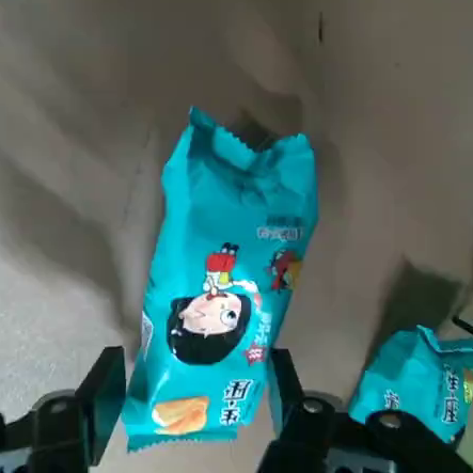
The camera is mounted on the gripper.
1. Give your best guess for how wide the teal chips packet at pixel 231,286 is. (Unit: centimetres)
Somewhere near 4.9 cm.
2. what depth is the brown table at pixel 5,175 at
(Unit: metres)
Approximately 0.139 m.
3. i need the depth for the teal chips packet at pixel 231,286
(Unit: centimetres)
About 13.3 cm.
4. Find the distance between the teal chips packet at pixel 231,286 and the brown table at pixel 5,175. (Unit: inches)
Just about 3.3 in.
